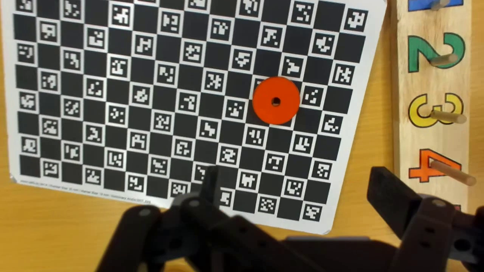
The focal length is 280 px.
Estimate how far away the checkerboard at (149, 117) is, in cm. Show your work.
Physical size ≈ 30.2 cm
Edges: (8, 117), (358, 117)
Size in pixels = 358 - 8 = 350 px
Depth = focal length × physical size / size in pixels = 280 × 30.2 / 350 = 24.2 cm
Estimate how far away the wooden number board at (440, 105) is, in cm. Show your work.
Physical size ≈ 5.6 cm
Edges: (395, 105), (469, 105)
Size in pixels = 469 - 395 = 74 px
Depth = focal length × physical size / size in pixels = 280 × 5.6 / 74 = 21.2 cm
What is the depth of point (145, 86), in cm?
23.1
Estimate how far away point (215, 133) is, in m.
0.24
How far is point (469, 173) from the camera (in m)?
0.24
